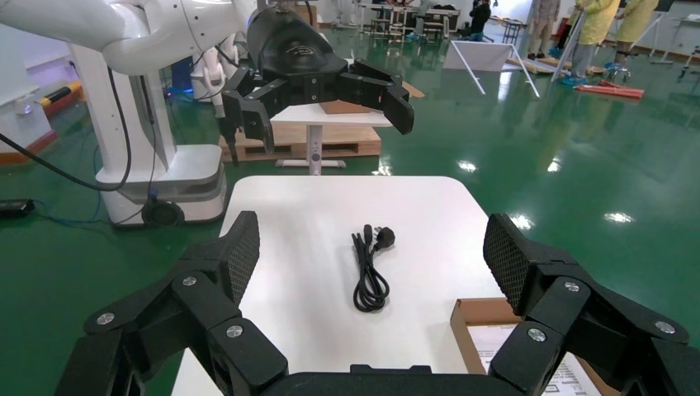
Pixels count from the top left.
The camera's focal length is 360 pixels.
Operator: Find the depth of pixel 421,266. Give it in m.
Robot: 0.645m
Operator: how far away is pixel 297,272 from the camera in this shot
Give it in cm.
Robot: 63.1cm
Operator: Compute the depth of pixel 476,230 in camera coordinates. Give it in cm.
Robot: 72.8cm
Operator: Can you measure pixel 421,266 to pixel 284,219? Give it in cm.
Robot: 29.9cm
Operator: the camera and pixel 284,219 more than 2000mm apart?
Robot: no
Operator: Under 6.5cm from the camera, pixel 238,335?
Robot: no
